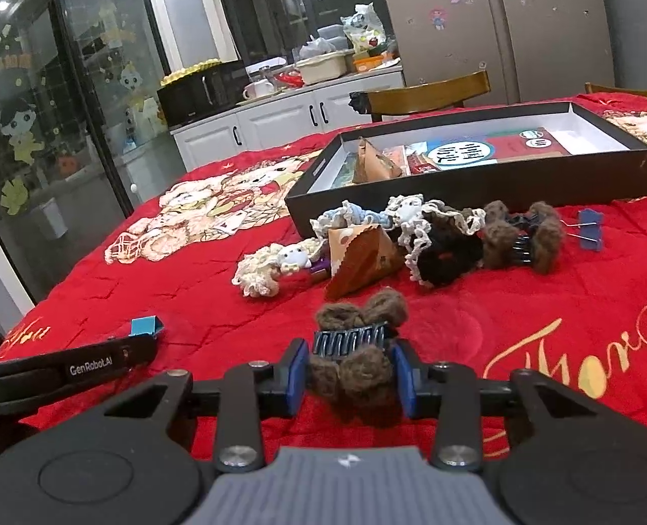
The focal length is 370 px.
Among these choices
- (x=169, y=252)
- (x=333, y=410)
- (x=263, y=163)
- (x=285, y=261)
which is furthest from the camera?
(x=263, y=163)

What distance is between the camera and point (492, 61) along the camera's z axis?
1.211 metres

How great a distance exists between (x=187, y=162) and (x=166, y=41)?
0.911m

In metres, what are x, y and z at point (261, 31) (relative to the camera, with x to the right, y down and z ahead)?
(-0.427, -1.490, 2.089)

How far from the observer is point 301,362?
0.116m

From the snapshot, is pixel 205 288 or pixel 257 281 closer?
pixel 257 281

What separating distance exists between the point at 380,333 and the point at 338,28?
217.0cm

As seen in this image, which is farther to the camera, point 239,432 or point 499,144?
point 499,144

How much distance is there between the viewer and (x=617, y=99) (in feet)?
1.530

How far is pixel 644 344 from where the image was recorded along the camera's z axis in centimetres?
12.9

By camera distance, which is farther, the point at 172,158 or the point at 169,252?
the point at 172,158

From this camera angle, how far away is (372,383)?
0.126 metres

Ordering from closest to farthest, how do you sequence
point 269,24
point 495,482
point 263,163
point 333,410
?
point 495,482 < point 333,410 < point 263,163 < point 269,24

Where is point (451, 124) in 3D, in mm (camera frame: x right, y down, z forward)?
(163, -178, 443)

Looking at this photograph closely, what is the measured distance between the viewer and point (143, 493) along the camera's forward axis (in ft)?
0.146

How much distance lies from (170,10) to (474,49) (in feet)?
6.621

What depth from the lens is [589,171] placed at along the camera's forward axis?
234 mm

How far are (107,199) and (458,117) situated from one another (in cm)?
187.1

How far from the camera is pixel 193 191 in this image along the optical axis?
0.604 m

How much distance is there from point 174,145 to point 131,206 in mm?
603

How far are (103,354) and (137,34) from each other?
99.42 inches

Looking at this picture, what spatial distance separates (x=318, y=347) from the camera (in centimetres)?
14.5

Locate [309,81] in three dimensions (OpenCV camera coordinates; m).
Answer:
(-0.084, -0.959, 1.838)
